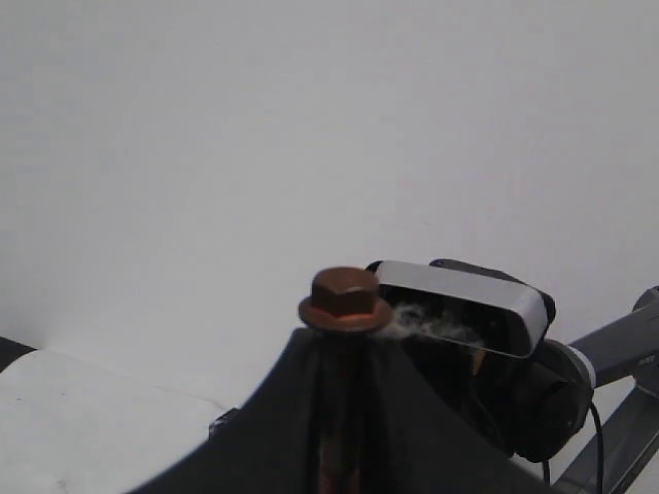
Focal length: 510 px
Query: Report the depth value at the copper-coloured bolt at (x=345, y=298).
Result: 0.11 m
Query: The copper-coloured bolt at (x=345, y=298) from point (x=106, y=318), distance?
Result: 0.69 m
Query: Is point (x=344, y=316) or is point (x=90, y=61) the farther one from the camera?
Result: Point (x=90, y=61)
